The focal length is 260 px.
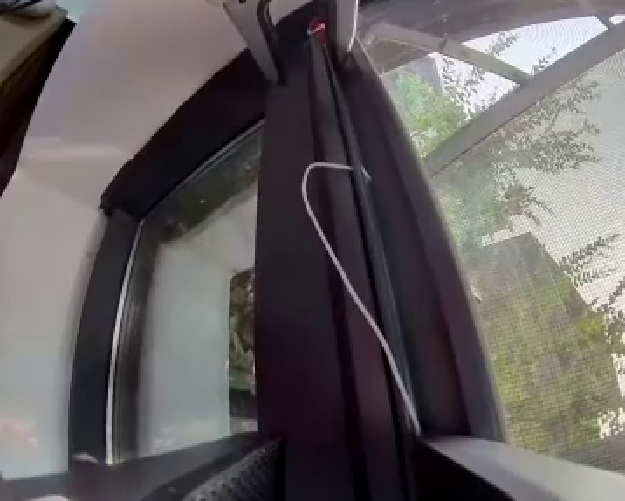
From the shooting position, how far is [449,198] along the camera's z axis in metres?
0.531

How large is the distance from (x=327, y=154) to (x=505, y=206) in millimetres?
432

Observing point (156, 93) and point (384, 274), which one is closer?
point (384, 274)

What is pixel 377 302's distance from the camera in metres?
0.110

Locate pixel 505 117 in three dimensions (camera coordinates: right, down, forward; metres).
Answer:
(0.369, -0.283, 0.440)

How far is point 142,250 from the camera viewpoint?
25.67 inches

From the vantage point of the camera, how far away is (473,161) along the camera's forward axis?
0.497 m

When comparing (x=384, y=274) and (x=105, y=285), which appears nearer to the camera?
(x=384, y=274)

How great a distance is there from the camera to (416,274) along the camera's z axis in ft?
0.357

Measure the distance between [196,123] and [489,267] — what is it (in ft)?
2.014

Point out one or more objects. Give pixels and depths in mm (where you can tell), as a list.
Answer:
- bar [334,383]: 106 mm
- thin white cord [350,278]

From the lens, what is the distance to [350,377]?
102 mm

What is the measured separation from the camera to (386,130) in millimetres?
144

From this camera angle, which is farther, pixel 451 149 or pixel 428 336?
pixel 451 149

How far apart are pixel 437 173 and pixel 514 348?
0.410m

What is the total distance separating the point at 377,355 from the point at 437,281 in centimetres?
4.0

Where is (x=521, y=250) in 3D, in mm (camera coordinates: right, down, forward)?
(351, -14, 377)

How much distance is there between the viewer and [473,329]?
90mm
